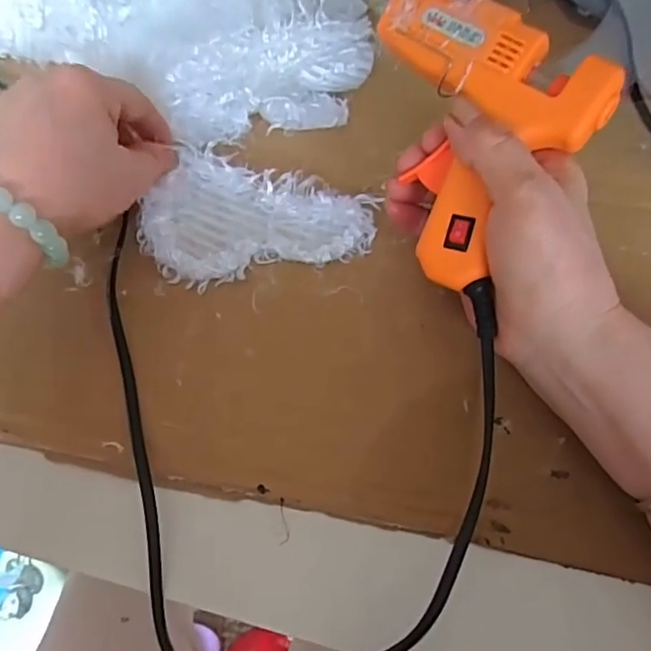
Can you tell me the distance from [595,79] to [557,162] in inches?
1.37

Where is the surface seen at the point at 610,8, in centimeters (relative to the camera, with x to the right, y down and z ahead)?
(18.0, -19.9, 36.7)

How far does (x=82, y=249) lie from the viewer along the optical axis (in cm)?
32.0

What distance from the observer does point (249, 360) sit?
0.944 feet

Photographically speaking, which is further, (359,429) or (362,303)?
(362,303)

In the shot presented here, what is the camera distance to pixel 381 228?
316 millimetres

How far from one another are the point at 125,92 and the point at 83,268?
0.09 meters

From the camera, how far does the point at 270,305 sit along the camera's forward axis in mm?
300

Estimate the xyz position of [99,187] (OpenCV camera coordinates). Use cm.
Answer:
(-10.4, -6.3, 27.1)

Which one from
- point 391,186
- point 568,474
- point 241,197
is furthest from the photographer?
point 241,197

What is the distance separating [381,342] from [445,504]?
0.272ft

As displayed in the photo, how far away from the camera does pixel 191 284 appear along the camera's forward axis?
30.7cm

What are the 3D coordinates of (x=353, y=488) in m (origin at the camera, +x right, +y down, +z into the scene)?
(0.013, 0.074, 0.259)

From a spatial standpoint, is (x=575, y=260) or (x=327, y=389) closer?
(x=575, y=260)

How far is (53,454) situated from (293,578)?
0.622 feet

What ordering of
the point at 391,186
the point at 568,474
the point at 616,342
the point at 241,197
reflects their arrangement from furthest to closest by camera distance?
the point at 241,197
the point at 391,186
the point at 568,474
the point at 616,342

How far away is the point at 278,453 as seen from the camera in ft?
0.88

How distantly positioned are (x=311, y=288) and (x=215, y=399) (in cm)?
7.6

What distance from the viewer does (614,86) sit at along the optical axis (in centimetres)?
23.8

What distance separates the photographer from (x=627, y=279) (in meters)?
0.30

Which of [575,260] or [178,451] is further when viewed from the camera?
[178,451]

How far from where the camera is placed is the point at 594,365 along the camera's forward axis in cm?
22.3

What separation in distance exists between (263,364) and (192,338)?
0.130ft
